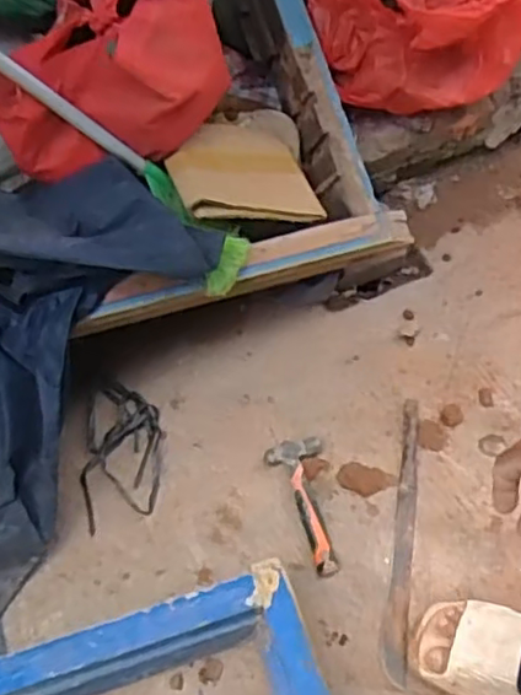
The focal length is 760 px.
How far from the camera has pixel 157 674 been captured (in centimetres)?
103.2

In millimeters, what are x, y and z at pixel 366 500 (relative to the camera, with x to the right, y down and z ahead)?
(164, 234, 1180)

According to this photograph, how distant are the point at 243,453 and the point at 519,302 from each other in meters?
0.598

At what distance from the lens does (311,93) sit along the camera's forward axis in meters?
1.253

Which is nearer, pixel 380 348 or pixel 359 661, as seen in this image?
pixel 359 661

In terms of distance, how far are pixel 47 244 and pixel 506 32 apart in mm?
891

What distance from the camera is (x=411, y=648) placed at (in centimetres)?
106.3

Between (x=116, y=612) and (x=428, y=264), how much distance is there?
2.684 feet

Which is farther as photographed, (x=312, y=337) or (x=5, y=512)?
(x=312, y=337)

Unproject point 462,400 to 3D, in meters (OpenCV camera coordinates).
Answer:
(0.342, 0.089, 1.289)

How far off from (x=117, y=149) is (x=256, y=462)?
20.46 inches

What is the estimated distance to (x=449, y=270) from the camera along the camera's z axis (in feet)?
4.693

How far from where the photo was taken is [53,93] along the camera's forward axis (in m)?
1.020

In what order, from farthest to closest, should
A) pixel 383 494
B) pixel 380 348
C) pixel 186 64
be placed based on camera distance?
pixel 380 348 → pixel 383 494 → pixel 186 64

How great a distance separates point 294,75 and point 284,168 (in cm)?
18.8

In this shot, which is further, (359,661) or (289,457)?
(289,457)

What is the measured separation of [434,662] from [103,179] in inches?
31.23

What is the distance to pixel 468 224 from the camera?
4.879ft

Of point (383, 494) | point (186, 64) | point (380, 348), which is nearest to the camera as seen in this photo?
point (186, 64)

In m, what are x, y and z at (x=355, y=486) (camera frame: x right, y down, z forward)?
(0.148, 0.216, 1.192)

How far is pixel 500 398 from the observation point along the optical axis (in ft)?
4.241

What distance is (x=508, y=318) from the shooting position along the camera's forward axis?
1.385m

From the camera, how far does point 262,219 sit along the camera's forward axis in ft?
3.752
